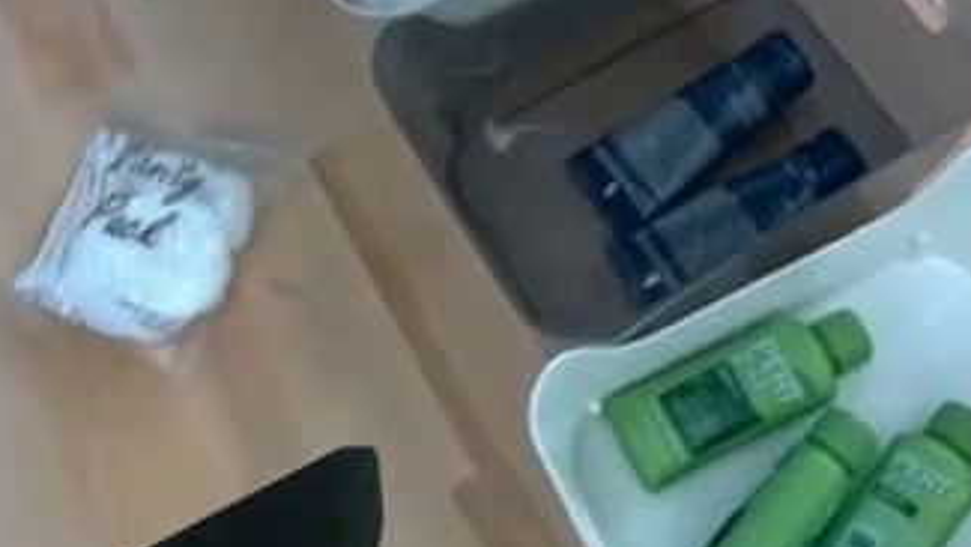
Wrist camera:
Operator: How far should I advance the hand so its fingertips are level with the grey tray near [697, 85] in centimeters?
Robot: About 30.9 cm, forward only.
Operator: Based on the hand-eye camera, up or down to aim at the grey tray near [697, 85]?
Robot: Needs to go up.
